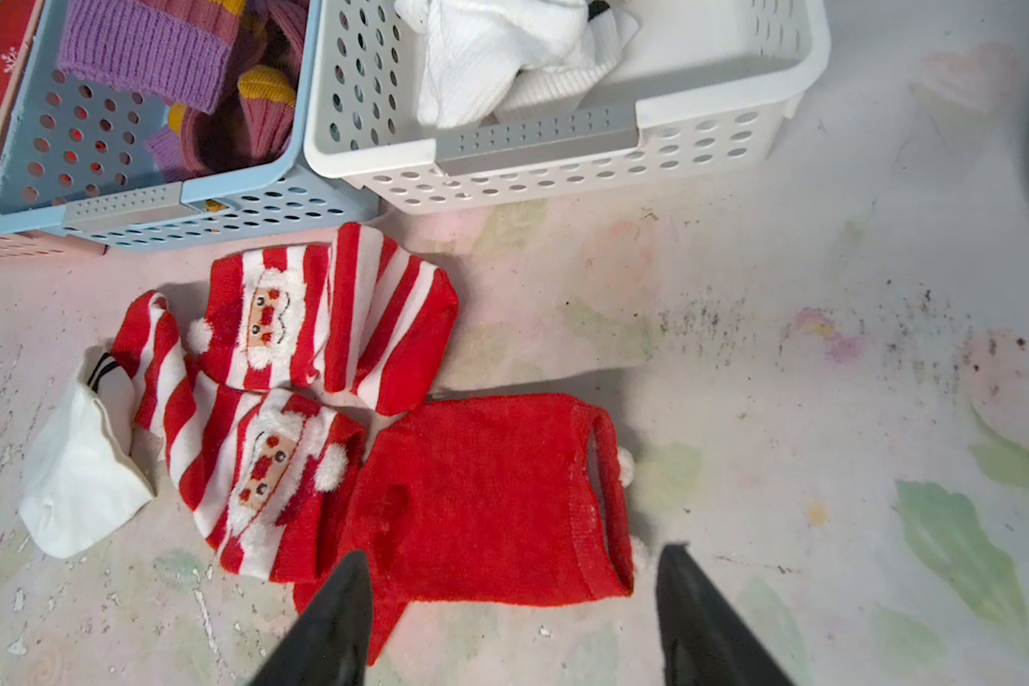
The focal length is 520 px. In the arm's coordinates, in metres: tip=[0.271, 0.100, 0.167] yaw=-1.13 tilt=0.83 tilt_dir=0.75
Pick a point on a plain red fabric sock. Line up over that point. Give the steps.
Plain red fabric sock: pixel (474, 507)
Going straight down, the gripper lands at: (607, 505)
Offset right in the picture ≈ -0.062 m
Offset up in the picture ≈ -0.003 m
Picture right, in the arm's axes = (cos(yaw), sin(yaw)) = (cos(-1.13), sin(-1.13)) = (0.427, -0.904)
Picture up, in the arm's axes = (-sin(yaw), cos(yaw)) = (0.904, 0.427)
Move = offset right · picture right + offset up · picture up = -0.062 · (0.427, -0.904) + (-0.003) · (0.904, 0.427) = (-0.029, 0.055) m
Target = tip + move = (0.271, 0.100) + (-0.029, 0.055) = (0.242, 0.155) m
Distance to move = √((-0.029)² + 0.055²) = 0.062 m
Lined up to begin with (within 0.02 m)? 0.062 ≥ 0.02, so no
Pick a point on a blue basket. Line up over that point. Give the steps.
Blue basket: pixel (139, 212)
Going straight down, the gripper lands at: (607, 505)
Offset right in the picture ≈ -0.216 m
Offset up in the picture ≈ 0.125 m
Picture right, in the arm's axes = (cos(yaw), sin(yaw)) = (cos(-1.13), sin(-1.13)) = (0.427, -0.904)
Picture up, in the arm's axes = (-sin(yaw), cos(yaw)) = (0.904, 0.427)
Move = offset right · picture right + offset up · picture up = -0.216 · (0.427, -0.904) + 0.125 · (0.904, 0.427) = (0.021, 0.249) m
Target = tip + move = (0.271, 0.100) + (0.021, 0.249) = (0.292, 0.349) m
Distance to move = √(0.021² + 0.249²) = 0.250 m
Lined up to begin with (within 0.02 m)? 0.250 ≥ 0.02, so no
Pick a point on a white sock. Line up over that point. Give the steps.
White sock: pixel (500, 29)
Going straight down, the gripper lands at: (607, 505)
Offset right in the picture ≈ -0.028 m
Offset up in the picture ≈ 0.187 m
Picture right, in the arm's axes = (cos(yaw), sin(yaw)) = (cos(-1.13), sin(-1.13)) = (0.427, -0.904)
Picture up, in the arm's axes = (-sin(yaw), cos(yaw)) = (0.904, 0.427)
Move = offset right · picture right + offset up · picture up = -0.028 · (0.427, -0.904) + 0.187 · (0.904, 0.427) = (0.157, 0.105) m
Target = tip + move = (0.271, 0.100) + (0.157, 0.105) = (0.428, 0.205) m
Distance to move = √(0.157² + 0.105²) = 0.189 m
Lined up to begin with (within 0.02 m)? 0.189 ≥ 0.02, so no
